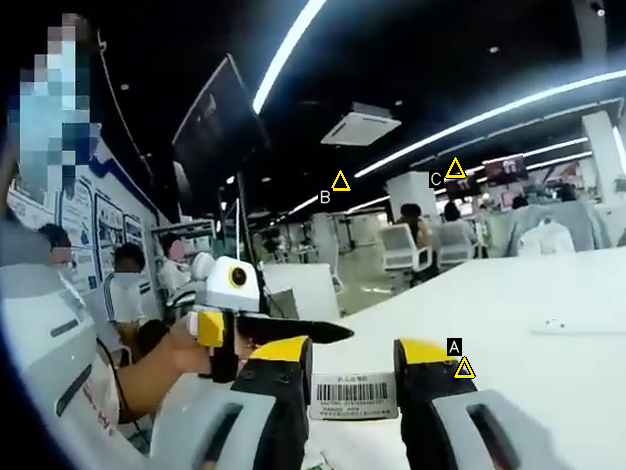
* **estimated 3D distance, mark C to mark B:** 2.63 m
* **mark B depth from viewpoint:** 4.94 m
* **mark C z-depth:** 4.39 m
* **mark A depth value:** 0.25 m
